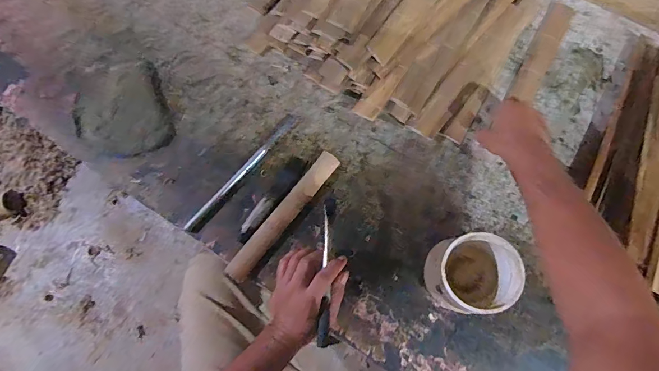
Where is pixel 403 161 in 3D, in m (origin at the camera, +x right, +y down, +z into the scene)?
(0.122, -0.039, 0.585)

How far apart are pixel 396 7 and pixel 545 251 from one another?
16.73 inches

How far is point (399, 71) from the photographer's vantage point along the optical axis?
1.887 feet

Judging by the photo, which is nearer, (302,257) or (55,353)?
(302,257)

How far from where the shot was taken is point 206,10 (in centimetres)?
69.6

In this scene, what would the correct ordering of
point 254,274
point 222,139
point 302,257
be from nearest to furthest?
point 302,257, point 254,274, point 222,139

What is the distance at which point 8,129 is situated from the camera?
1.144 meters

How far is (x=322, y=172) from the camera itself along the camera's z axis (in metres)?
0.569

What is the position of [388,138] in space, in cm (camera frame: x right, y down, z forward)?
(10.0, -7.9, 59.8)

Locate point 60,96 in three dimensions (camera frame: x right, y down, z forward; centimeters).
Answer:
(-45.3, -15.1, 63.9)

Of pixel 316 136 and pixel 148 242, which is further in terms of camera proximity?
pixel 148 242

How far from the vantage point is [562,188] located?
1.288 feet

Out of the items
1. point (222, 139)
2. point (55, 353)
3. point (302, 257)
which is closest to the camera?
point (302, 257)

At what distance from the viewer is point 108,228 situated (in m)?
1.113

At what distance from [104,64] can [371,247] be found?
0.562 metres

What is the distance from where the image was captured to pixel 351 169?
1.907 ft

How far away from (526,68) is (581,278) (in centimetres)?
42.1

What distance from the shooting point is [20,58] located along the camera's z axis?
65.4 centimetres

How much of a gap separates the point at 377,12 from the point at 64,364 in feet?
3.830

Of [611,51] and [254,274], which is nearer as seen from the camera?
[254,274]

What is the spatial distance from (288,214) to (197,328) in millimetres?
223

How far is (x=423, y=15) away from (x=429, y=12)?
14 mm

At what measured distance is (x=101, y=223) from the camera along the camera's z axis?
3.656 ft
